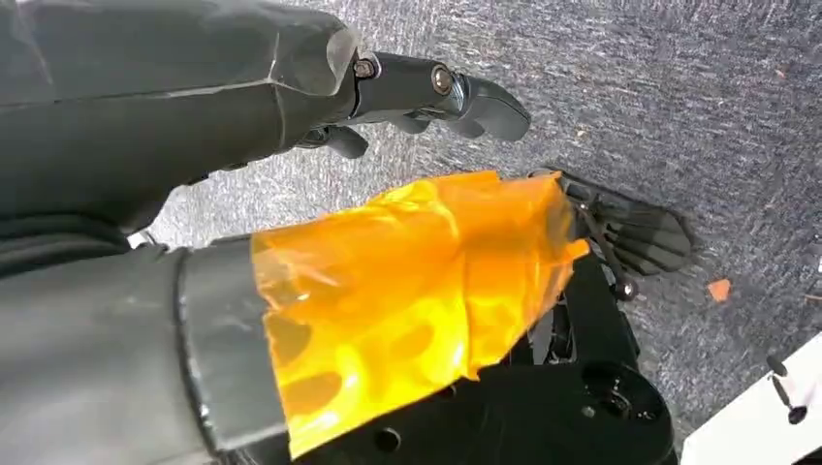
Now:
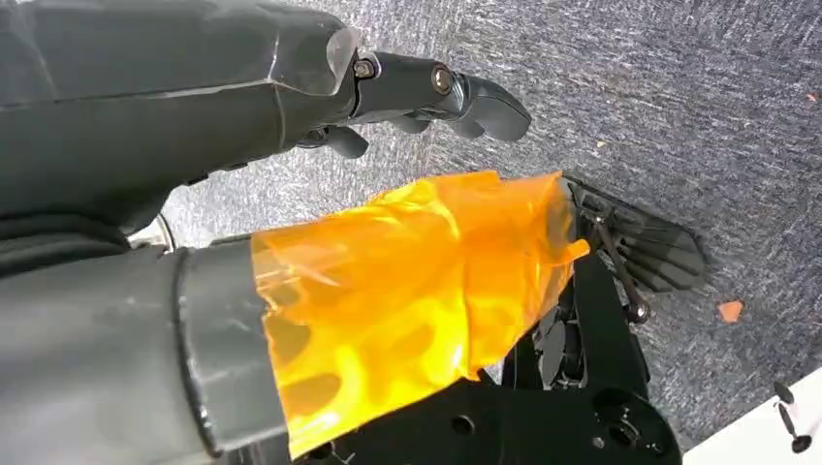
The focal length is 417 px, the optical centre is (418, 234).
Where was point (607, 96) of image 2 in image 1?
[583, 85]
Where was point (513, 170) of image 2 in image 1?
[497, 165]
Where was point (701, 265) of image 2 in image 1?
[687, 246]
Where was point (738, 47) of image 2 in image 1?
[705, 29]
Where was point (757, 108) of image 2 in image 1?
[729, 86]
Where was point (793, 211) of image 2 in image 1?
[771, 185]
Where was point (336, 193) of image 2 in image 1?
[324, 201]
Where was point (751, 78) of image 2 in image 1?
[721, 58]
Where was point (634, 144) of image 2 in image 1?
[613, 131]
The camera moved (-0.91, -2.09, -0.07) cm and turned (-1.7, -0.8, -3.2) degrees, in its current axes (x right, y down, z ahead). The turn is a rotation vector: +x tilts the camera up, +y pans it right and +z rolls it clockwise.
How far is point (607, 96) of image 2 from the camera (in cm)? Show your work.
Match in image 1: (583, 85)
Lens distortion: small
Corrected for the turn = (583, 85) rotated by (1.7, 0.8, 3.2) degrees = (600, 80)
Disparity in y = 80 - 96 = -16 px
Pixels from centre = 80 - 234 = -154 px
Depth = (focal length * move down - pixels from centre * move ahead) / disparity = (417 * (-2.09) - (-154) * (-0.07)) / (-16) = (-871.53 - 10.78) / (-16) = -882.31 / (-16) = 55.1 cm
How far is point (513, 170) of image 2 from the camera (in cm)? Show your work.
Match in image 1: (497, 165)
Lens distortion: small
Corrected for the turn = (497, 165) rotated by (1.7, 0.8, 3.2) degrees = (508, 157)
Disparity in y = 157 - 170 = -13 px
Pixels from centre = 157 - 234 = -77 px
Depth = (focal length * move down - pixels from centre * move ahead) / disparity = (417 * (-2.09) - (-77) * (-0.07)) / (-13) = (-871.53 - 5.39) / (-13) = -876.92 / (-13) = 67.5 cm
